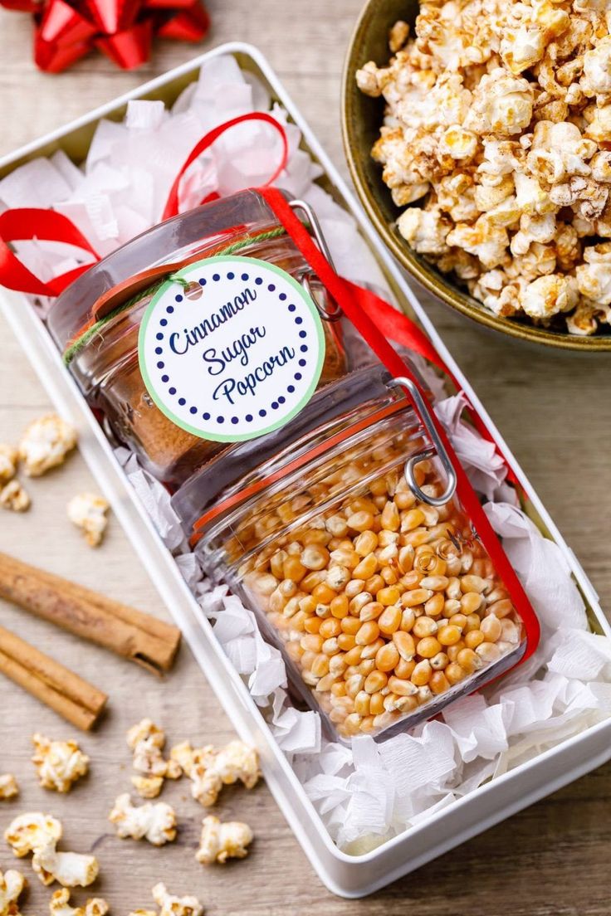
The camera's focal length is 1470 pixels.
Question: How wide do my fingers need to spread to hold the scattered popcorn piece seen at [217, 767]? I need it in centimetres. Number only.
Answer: 2.5

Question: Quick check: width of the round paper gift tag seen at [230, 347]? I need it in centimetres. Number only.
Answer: 5.3

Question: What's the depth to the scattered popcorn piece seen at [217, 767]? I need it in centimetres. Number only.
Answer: 47.5

